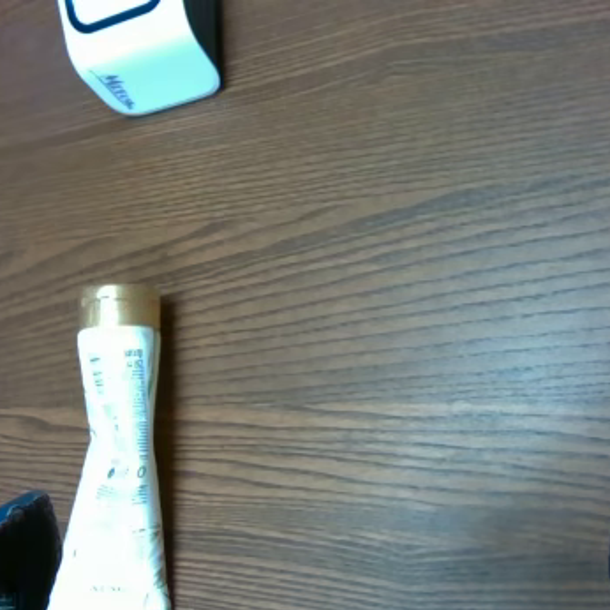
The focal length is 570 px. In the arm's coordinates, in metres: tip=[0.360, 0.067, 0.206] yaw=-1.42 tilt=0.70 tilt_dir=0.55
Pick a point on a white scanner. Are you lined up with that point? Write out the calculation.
White scanner: at (143, 43)
Going straight down, the gripper lands at: (463, 465)
Gap right in the picture ~ -0.177 m
Gap up in the picture ~ 0.253 m
Picture right, in the arm's axes = (cos(yaw), sin(yaw)) = (cos(-1.42), sin(-1.42)) = (0.150, -0.989)
Picture up, in the arm's axes = (-sin(yaw), cos(yaw)) = (0.989, 0.150)
Move = gap right * picture right + gap up * picture up = -0.177 * (0.150, -0.989) + 0.253 * (0.989, 0.150) = (0.224, 0.213) m
Target = tip + move = (0.360, 0.067) + (0.224, 0.213) = (0.584, 0.280) m
Distance to move = sqrt(0.224**2 + 0.213**2) = 0.309 m
Lined up (within 0.02 m)? 0.309 >= 0.02, so no
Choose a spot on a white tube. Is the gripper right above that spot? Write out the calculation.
White tube: at (111, 582)
Going straight down, the gripper lands at: (463, 465)
Gap right in the picture ~ -0.187 m
Gap up in the picture ~ -0.064 m
Picture right, in the arm's axes = (cos(yaw), sin(yaw)) = (cos(-1.42), sin(-1.42)) = (0.150, -0.989)
Picture up, in the arm's axes = (-sin(yaw), cos(yaw)) = (0.989, 0.150)
Move = gap right * picture right + gap up * picture up = -0.187 * (0.150, -0.989) + (-0.064) * (0.989, 0.150) = (-0.091, 0.175) m
Target = tip + move = (0.360, 0.067) + (-0.091, 0.175) = (0.269, 0.242) m
Distance to move = sqrt((-0.091)**2 + 0.175**2) = 0.197 m
Lined up (within 0.02 m)? 0.197 >= 0.02, so no
